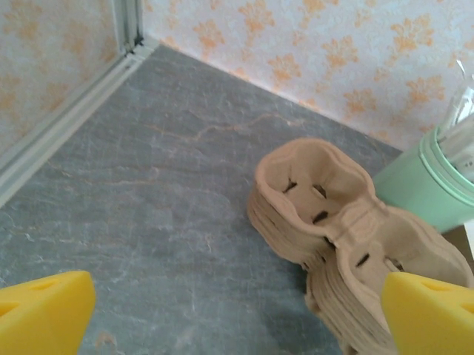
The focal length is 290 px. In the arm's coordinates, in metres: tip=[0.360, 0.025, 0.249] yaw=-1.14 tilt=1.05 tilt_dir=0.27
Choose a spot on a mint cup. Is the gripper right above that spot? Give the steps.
Mint cup: pixel (415, 185)
Where the gripper would land: (178, 341)
Gap right in the image ≈ 0.232 m
Gap up in the image ≈ 0.145 m
Image right, in the arm's axes = (cos(yaw), sin(yaw)) = (cos(-1.14), sin(-1.14)) = (0.418, -0.909)
Image up, in the arm's axes = (-sin(yaw), cos(yaw)) = (0.909, 0.418)
Move = gap right * image right + gap up * image up = 0.232 * (0.418, -0.909) + 0.145 * (0.909, 0.418) = (0.229, -0.150) m
Target = tip + move = (0.360, 0.025) + (0.229, -0.150) = (0.589, -0.125) m
Distance to move = sqrt(0.229^2 + (-0.150)^2) = 0.274 m
Lined up (within 0.02 m)? 0.274 >= 0.02, so no
